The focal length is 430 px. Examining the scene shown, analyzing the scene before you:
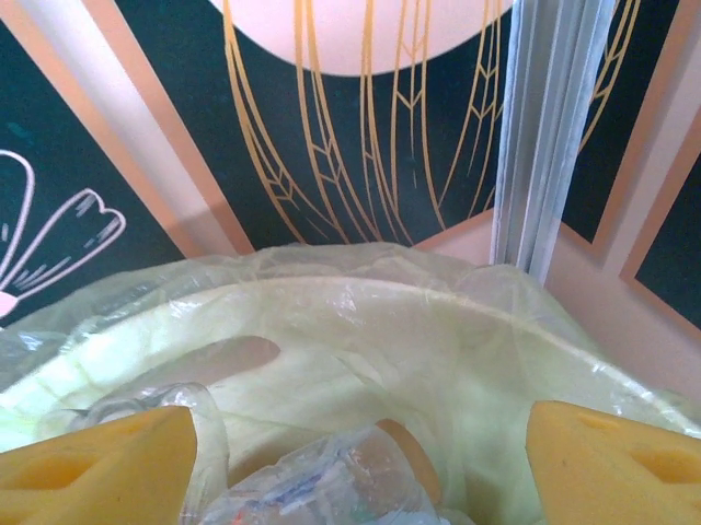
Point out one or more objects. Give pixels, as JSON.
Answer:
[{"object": "clear bottle", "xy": [329, 488]}]

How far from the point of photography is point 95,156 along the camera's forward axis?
222 millimetres

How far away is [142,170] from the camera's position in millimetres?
237

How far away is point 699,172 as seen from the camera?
0.250 metres

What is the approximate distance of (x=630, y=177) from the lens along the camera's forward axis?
0.294m

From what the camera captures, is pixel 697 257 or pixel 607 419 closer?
pixel 607 419

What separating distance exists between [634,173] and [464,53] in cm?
14.1

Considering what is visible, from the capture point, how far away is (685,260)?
0.935 ft

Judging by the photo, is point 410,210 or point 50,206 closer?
point 50,206

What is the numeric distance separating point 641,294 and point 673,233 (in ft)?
0.217

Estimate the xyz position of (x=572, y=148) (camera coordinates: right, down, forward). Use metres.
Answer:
(0.165, -0.088, 0.319)

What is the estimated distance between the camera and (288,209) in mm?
299

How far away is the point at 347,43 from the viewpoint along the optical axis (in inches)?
9.35

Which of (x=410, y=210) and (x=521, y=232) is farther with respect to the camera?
(x=521, y=232)

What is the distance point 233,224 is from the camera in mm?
288

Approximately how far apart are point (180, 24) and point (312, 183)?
0.399 feet

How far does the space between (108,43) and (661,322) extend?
39.4 cm

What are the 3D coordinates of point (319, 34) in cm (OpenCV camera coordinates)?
(-1.6, -12.3, 22.8)
